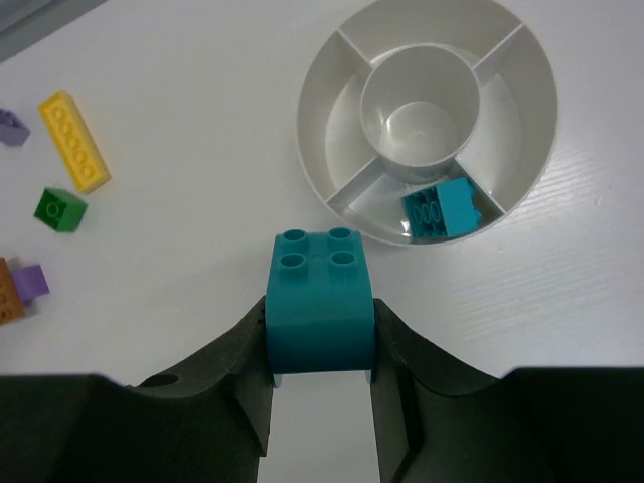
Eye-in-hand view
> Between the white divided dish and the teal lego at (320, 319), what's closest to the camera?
The teal lego.
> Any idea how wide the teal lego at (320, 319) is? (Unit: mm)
~31 millimetres.
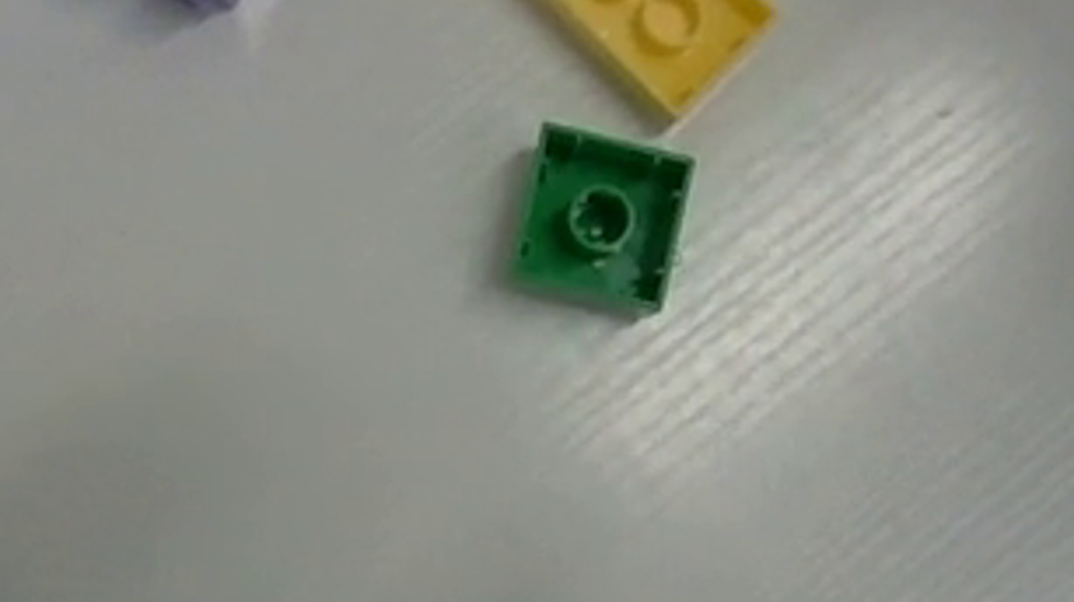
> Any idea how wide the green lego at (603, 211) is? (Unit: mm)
~32 millimetres.
